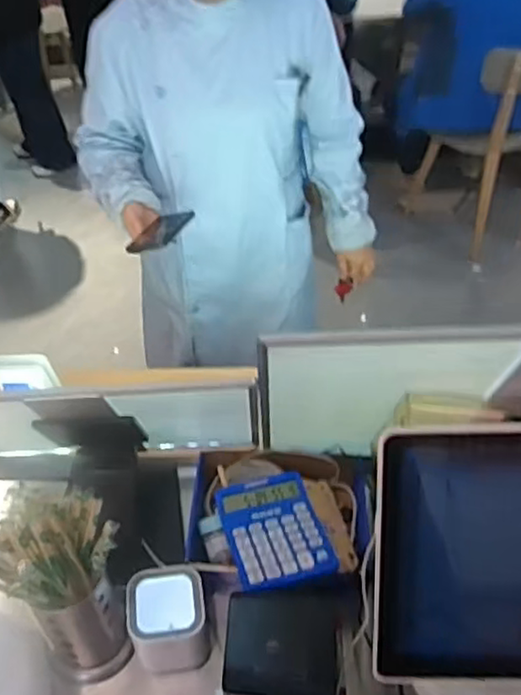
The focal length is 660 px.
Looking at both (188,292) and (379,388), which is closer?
(379,388)

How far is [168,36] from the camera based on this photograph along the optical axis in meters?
1.13

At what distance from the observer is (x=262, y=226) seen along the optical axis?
131.2cm

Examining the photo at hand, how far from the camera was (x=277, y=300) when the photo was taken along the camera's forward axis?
4.635 ft

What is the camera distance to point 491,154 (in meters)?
2.38

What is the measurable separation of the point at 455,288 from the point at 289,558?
6.805 feet

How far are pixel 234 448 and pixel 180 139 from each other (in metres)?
0.59

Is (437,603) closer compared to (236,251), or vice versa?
(437,603)

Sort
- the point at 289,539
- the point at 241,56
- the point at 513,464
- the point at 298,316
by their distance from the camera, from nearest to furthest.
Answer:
the point at 513,464
the point at 289,539
the point at 241,56
the point at 298,316

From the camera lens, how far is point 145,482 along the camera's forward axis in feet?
3.10

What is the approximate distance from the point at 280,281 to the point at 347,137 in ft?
0.99

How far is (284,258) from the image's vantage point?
1.37 m

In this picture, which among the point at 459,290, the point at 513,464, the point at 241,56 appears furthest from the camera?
the point at 459,290

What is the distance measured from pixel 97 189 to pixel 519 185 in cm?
188.3

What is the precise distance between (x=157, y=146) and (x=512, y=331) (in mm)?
797

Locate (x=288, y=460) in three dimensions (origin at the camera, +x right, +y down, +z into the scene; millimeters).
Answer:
(39, 164, 946)

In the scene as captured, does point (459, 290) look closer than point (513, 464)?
No

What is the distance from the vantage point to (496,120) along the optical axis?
227.2 cm

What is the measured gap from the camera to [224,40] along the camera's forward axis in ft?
3.75

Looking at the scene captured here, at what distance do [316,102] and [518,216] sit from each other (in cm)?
165.6

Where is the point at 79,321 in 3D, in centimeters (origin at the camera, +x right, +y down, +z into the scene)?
(-65.7, -9.2, 234.9)

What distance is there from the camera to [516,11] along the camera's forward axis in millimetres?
2329

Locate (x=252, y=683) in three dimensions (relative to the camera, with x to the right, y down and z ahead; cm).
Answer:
(-0.9, 35.5, 67.5)
